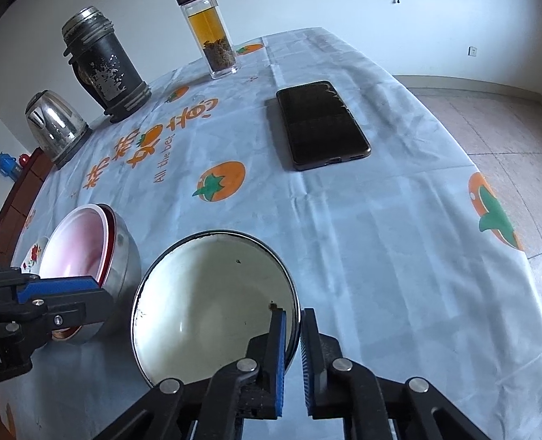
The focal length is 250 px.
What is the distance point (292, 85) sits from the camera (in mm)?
335

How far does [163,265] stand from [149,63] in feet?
6.38

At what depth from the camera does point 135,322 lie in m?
0.13

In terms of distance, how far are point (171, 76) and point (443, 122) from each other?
66.52 inches

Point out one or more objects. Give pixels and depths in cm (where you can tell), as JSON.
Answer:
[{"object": "black phone", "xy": [322, 122], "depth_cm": 25.2}, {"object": "white enamel bowl", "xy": [214, 304], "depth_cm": 16.1}, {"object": "glass tea bottle", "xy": [210, 28]}, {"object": "pink bowl", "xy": [71, 251]}, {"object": "steel kettle", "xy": [56, 126]}, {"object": "red-lined metal bowl", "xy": [124, 256], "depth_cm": 16.5}]

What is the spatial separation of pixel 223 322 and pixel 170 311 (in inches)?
1.53

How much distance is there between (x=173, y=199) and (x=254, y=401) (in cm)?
23.3

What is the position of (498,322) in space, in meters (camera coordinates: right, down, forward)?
(0.158, 0.066, 0.108)

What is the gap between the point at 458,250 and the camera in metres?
0.15

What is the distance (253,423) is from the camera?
0.12 m

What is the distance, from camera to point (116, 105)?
475 mm

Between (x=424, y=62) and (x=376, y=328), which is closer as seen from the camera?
(x=376, y=328)

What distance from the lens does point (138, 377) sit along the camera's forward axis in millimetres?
156

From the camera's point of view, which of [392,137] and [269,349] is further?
[392,137]

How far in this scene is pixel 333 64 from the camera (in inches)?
13.96

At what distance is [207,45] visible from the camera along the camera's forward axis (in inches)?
15.38

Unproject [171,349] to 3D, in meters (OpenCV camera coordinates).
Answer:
(-0.067, 0.083, 0.139)
